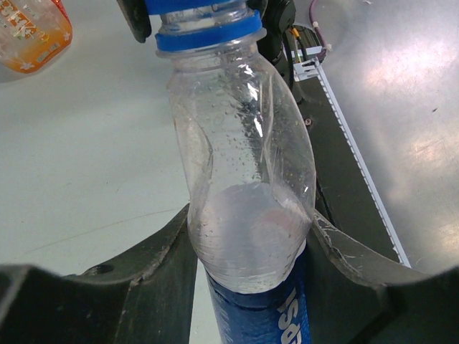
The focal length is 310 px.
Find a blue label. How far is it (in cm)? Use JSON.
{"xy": [262, 318], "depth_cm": 11.1}
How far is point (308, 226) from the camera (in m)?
0.110
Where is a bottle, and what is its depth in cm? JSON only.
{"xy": [245, 150], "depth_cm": 9.0}
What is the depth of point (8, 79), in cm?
42.7
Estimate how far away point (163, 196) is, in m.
0.375
